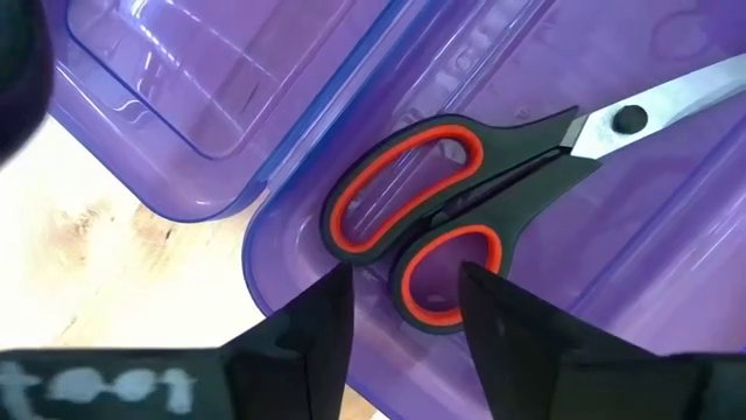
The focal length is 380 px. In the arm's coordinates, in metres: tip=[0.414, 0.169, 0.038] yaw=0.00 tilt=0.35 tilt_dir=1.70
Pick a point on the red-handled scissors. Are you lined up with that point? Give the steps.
Red-handled scissors: at (467, 216)
Where the gripper would land: (408, 270)
Offset right in the image ≈ 0.019 m
Offset up in the image ≈ 0.018 m
Image right, in the arm's axes = (cos(yaw), sin(yaw)) = (cos(0.00), sin(0.00)) = (1.000, 0.000)
Image up, in the arm's axes = (-sin(yaw), cos(yaw)) = (0.000, 1.000)
Move = offset right * image right + offset up * image up = 0.019 * (1.000, 0.000) + 0.018 * (0.000, 1.000) = (0.019, 0.018) m
Target = tip + move = (0.414, 0.169) + (0.019, 0.018) = (0.433, 0.187) m
Distance to move = sqrt(0.019^2 + 0.018^2) = 0.026 m
Lined up (within 0.02 m)? 0.026 >= 0.02, so no
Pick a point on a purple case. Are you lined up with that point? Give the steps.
Purple case: at (653, 280)
Where the gripper would land: (408, 270)
Offset right in the image ≈ 0.088 m
Offset up in the image ≈ -0.006 m
Image right, in the arm's axes = (cos(yaw), sin(yaw)) = (cos(0.00), sin(0.00)) = (1.000, 0.000)
Image up, in the arm's axes = (-sin(yaw), cos(yaw)) = (0.000, 1.000)
Move = offset right * image right + offset up * image up = 0.088 * (1.000, 0.000) + (-0.006) * (0.000, 1.000) = (0.088, -0.006) m
Target = tip + move = (0.414, 0.169) + (0.088, -0.006) = (0.502, 0.163) m
Distance to move = sqrt(0.088^2 + (-0.006)^2) = 0.088 m
Lined up (within 0.02 m)? 0.088 >= 0.02, so no
